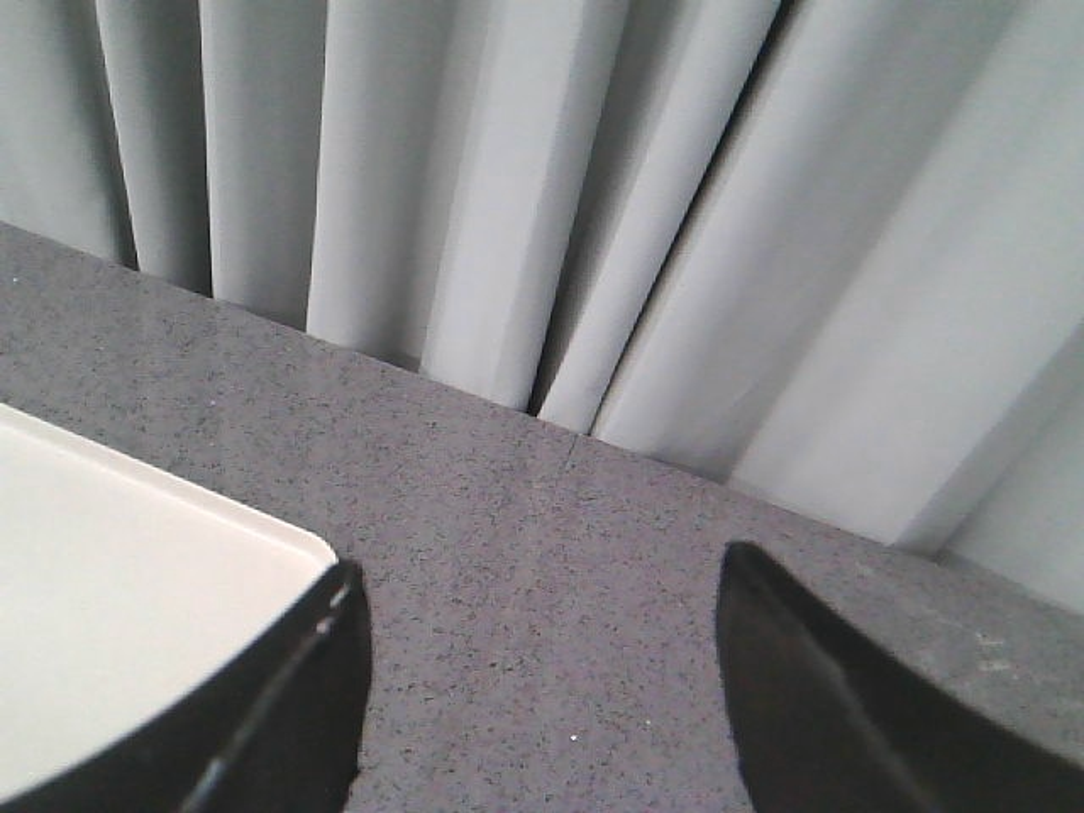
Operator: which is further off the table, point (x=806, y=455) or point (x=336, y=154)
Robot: Point (x=336, y=154).
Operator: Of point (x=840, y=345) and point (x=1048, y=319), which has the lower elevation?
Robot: Point (x=840, y=345).
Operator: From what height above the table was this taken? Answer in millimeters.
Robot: Roughly 420 mm.
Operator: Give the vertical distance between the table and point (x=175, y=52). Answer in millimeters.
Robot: Roughly 174 mm.
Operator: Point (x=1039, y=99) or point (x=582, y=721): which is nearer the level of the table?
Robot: Point (x=582, y=721).
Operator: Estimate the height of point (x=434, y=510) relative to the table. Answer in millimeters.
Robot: Roughly 0 mm.
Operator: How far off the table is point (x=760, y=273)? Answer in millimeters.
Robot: Roughly 169 mm.
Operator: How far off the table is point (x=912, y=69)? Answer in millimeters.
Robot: Roughly 305 mm.
